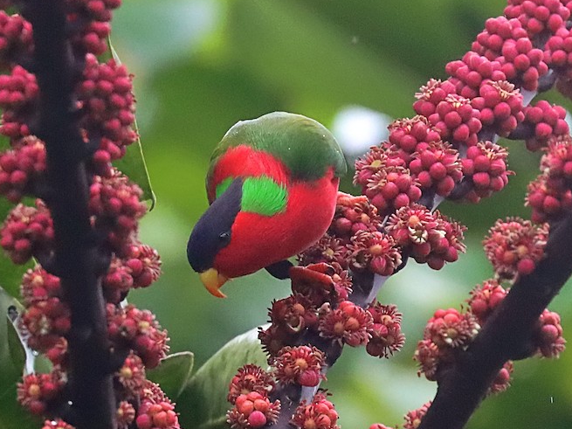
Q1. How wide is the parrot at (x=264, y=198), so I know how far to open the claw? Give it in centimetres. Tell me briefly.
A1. Roughly 7.5 centimetres.

